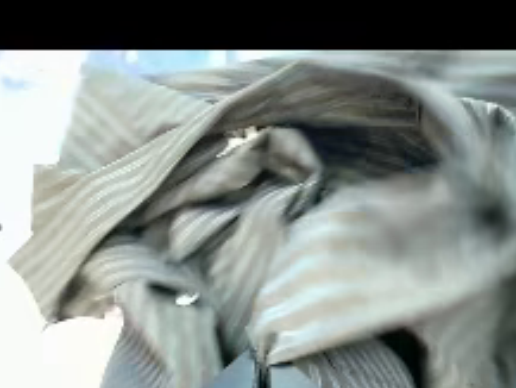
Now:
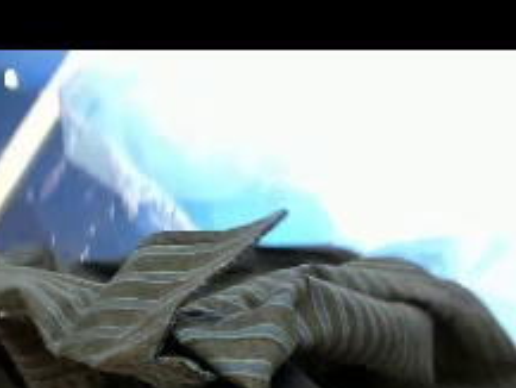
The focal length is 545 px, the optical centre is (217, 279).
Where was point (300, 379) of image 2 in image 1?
on the gripper
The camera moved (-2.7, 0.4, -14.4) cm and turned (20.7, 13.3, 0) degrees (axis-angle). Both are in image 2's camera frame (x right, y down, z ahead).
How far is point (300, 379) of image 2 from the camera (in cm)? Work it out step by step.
In image 1: it moves with the camera, so can't triangulate
Estimated depth ≈ 13.7 cm
